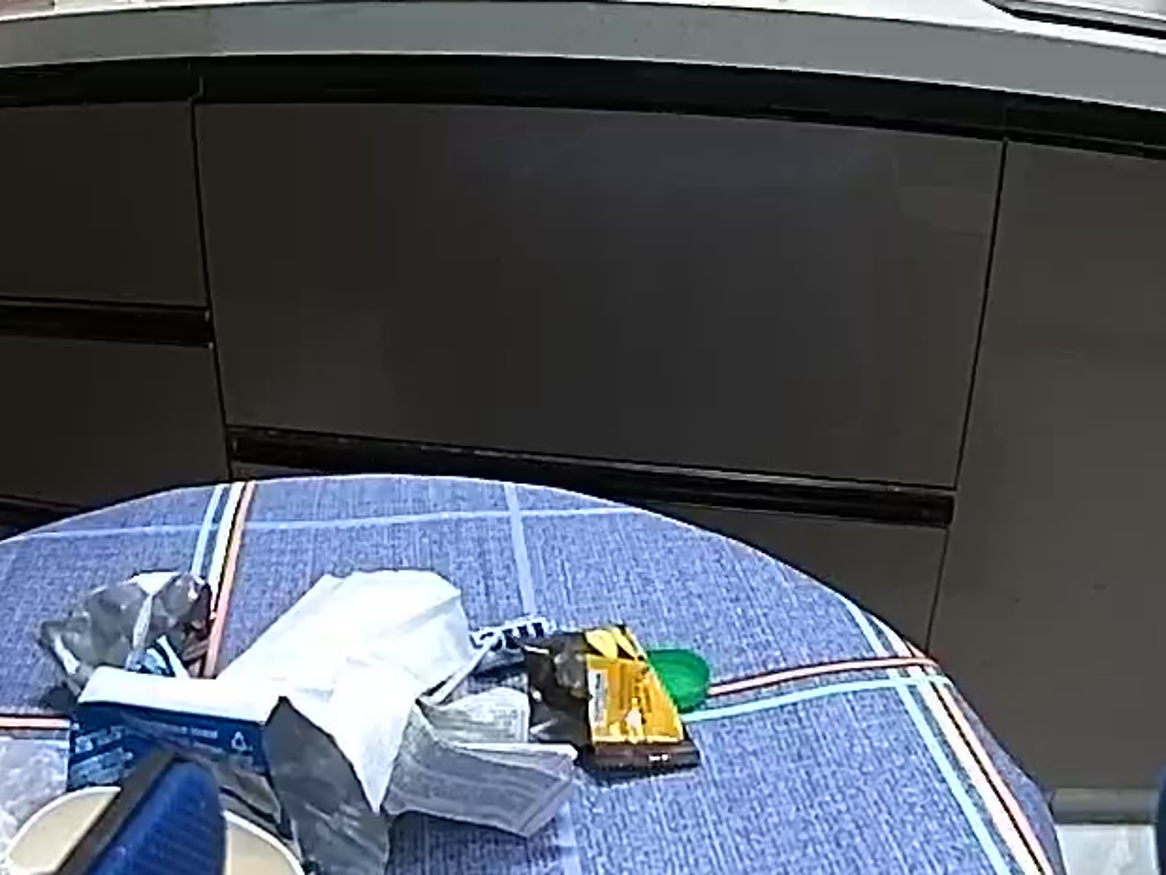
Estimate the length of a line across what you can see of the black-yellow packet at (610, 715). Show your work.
True span ≈ 5.7 cm
Edges: (599, 626), (618, 774)
Apparent span = √((618 - 599)² + (774 - 626)²) = 149 px
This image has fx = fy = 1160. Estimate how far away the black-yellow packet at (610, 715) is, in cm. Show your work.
Distance = focal length × true span / apparent span = 1160 × 5.7 / 149 = 44.4 cm
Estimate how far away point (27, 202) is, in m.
0.953
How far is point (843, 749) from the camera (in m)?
0.444
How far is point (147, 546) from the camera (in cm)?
55.0
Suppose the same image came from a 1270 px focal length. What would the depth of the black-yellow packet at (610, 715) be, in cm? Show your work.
Distance = focal length × true span / apparent span = 1270 × 5.7 / 149 = 48.6 cm
